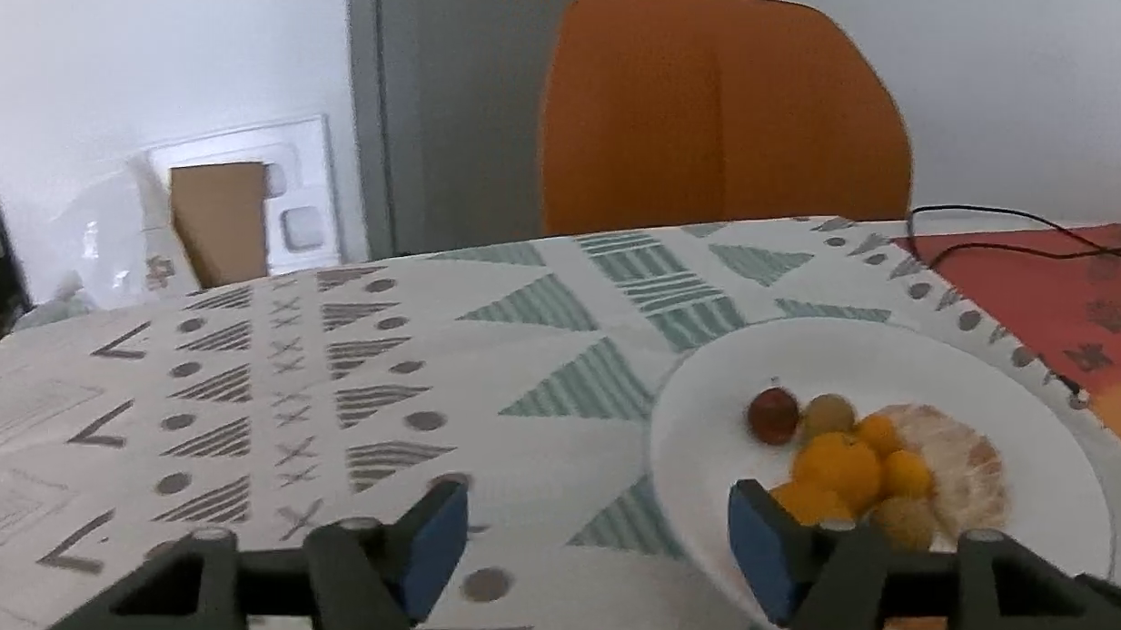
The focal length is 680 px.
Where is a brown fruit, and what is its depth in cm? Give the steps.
Location: (771, 414)
Edges: (756, 438), (792, 394)
Span in the image = sqrt((792 - 756)**2 + (438 - 394)**2) = 57 px
Real span ~ 2.6 cm
Depth = focal length * real span / span in the image = 680 * 2.6 / 57 = 31.0 cm
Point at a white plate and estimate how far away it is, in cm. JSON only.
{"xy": [700, 447], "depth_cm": 27.7}
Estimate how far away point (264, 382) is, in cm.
32.9
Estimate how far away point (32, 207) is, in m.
1.241
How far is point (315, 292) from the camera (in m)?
0.408
